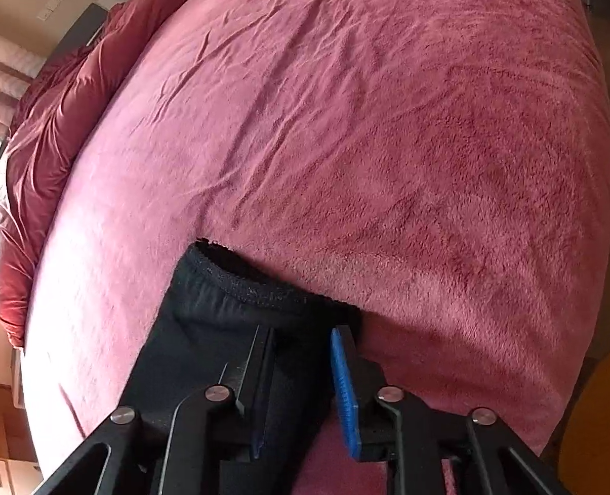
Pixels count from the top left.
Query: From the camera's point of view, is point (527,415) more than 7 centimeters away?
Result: yes
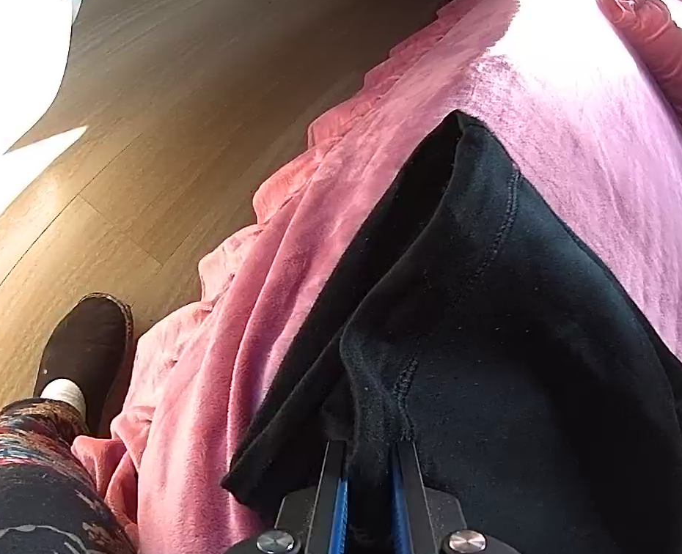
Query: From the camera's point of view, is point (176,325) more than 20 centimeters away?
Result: yes
